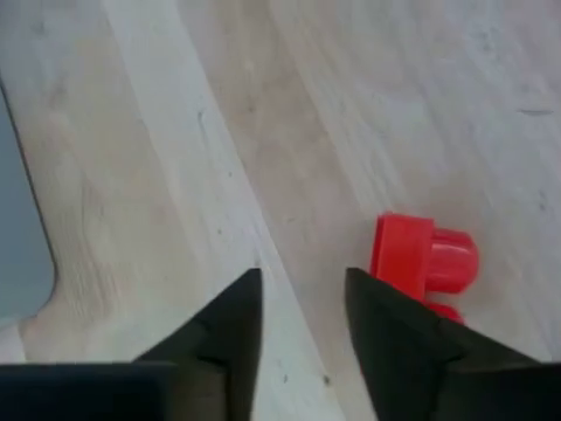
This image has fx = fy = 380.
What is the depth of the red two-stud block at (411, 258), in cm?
14.1
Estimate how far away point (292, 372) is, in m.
0.19
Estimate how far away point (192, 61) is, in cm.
21.8
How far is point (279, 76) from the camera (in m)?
0.20
